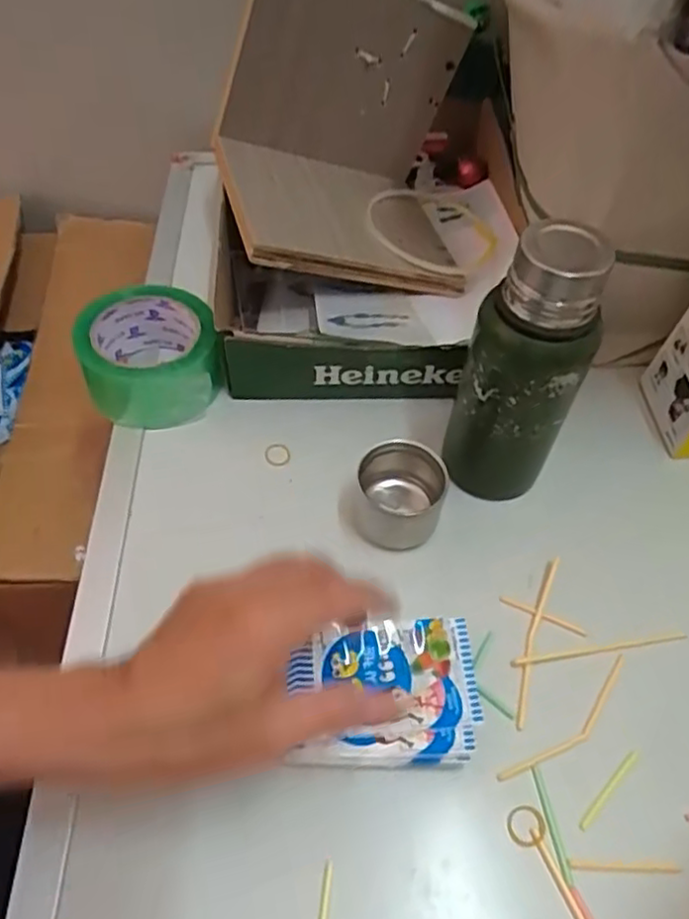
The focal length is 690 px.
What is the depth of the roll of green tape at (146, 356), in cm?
53.6
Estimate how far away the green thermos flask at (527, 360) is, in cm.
44.8
